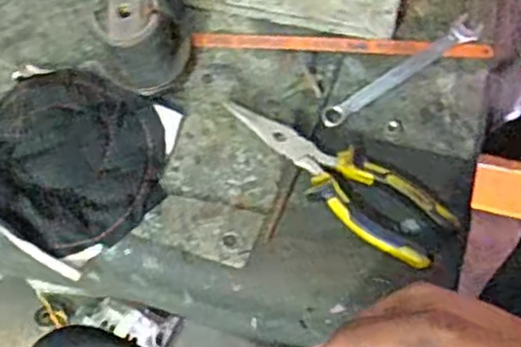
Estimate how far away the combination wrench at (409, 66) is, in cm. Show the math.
Edges: (321, 121), (476, 25)
True span across the view ≈ 14.8 cm
Span in the image = sqrt((476 - 321)^2 + (121 - 25)^2) = 182 px
Focal length ≈ 700 px
Distance from the camera = focal length * true span / span in the image = 700 * 14.8 / 182 = 56.9 cm
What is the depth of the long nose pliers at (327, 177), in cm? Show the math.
Edges: (224, 102), (437, 245)
True span across the view ≈ 19.4 cm
Span in the image = sqrt((437 - 224)^2 + (245 - 102)^2) = 257 px
Distance from the camera = focal length * true span / span in the image = 700 * 19.4 / 257 = 52.8 cm
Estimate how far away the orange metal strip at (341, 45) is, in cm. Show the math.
Edges: (192, 39), (492, 50)
True span across the view ≈ 25.2 cm
Span in the image = sqrt((492 - 192)^2 + (50 - 39)^2) = 300 px
Distance from the camera = focal length * true span / span in the image = 700 * 25.2 / 300 = 58.8 cm
